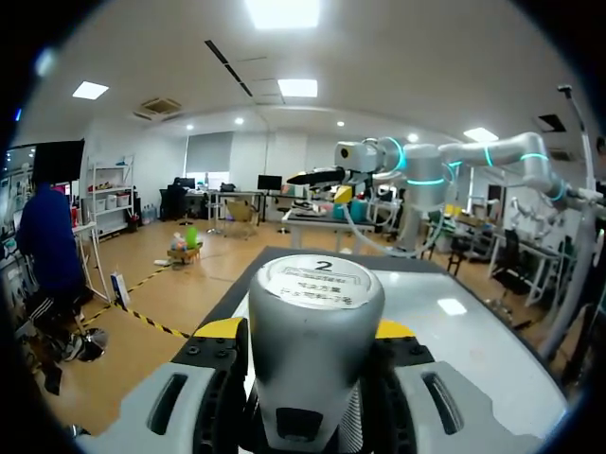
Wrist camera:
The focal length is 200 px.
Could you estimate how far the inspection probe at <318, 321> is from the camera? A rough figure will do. Roughly 5cm
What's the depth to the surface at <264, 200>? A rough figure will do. Roughly 489cm
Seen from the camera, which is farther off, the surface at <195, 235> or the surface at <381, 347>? The surface at <195, 235>
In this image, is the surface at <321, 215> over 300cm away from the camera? No
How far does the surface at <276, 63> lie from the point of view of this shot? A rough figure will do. Roughly 187cm
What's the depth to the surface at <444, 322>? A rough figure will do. Roughly 32cm
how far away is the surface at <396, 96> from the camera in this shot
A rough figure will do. Roughly 240cm
